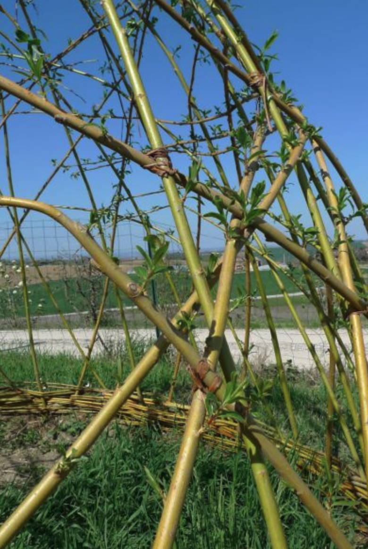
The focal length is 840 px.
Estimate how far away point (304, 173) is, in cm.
195.4
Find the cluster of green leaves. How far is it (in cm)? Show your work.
Location: (245, 207)
Edges: (219, 222), (265, 187)
Size in the image = √((265 - 219)² + (222 - 187)²) = 58 px
Physical size ≈ 9.3 cm
Distance from the camera = focal length × physical size / size in the image = 840 × 9.3 / 58 = 134.7 cm
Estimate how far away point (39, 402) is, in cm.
302.3
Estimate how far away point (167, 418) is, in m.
2.779
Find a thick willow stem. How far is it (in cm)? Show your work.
Location: (275, 349)
Edges: (248, 250), (296, 438)
Size in the image = √((296 - 248)² + (438 - 250)²) = 194 px
Physical size ≈ 52.8 cm
Distance from the camera = focal length × physical size / size in the image = 840 × 52.8 / 194 = 228.6 cm
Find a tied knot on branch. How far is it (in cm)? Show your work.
Location: (161, 163)
Edges: (152, 149), (168, 175)
Size in the image = √((168 - 152)² + (175 - 149)²) = 31 px
Physical size ≈ 4.9 cm
Distance from the camera = focal length × physical size / size in the image = 840 × 4.9 / 31 = 132.8 cm
